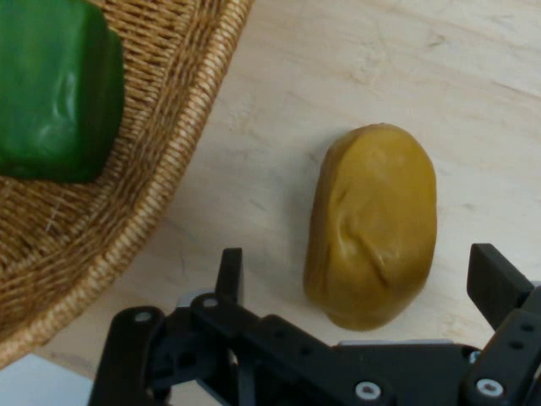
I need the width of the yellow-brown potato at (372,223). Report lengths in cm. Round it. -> 6 centimeters
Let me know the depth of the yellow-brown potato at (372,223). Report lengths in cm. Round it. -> 22 centimeters
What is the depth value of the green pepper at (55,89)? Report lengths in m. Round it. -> 0.21 meters
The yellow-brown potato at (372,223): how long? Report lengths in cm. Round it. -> 10 centimeters
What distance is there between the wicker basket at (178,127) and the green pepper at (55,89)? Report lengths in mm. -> 57 millimeters
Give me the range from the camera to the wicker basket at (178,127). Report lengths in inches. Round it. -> 8 inches
